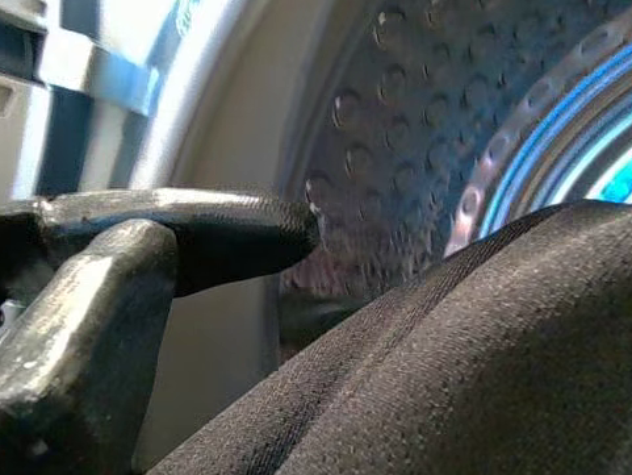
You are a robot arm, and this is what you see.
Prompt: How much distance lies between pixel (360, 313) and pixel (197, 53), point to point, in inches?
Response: 4.2

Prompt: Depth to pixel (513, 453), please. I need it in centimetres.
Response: 6.6

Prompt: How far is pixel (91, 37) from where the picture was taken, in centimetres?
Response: 16.1

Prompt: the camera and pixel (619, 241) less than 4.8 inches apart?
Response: Yes.

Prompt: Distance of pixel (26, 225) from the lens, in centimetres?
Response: 10.0

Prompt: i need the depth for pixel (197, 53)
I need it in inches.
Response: 6.2

